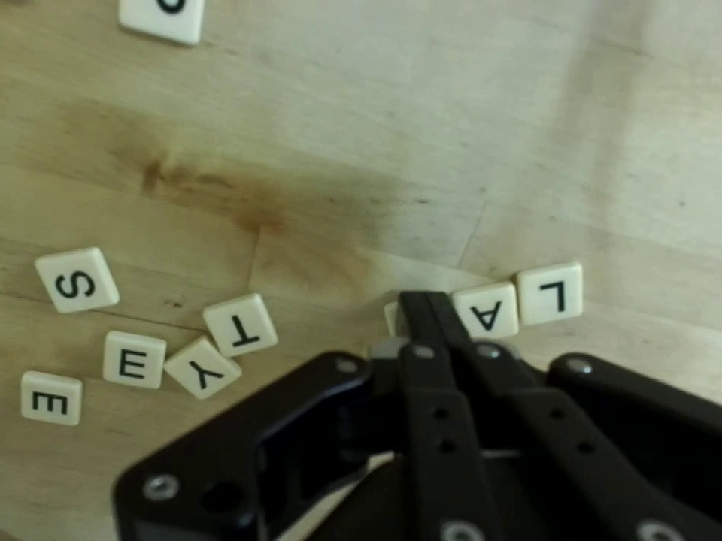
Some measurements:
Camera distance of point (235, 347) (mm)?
Point (235, 347) sits about 176 mm away.
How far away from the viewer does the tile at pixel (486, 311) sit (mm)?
Looks like 177 mm.
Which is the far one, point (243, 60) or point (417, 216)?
Point (417, 216) is further.
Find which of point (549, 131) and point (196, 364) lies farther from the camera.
Point (196, 364).
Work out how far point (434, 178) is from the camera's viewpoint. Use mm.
156 mm from the camera.
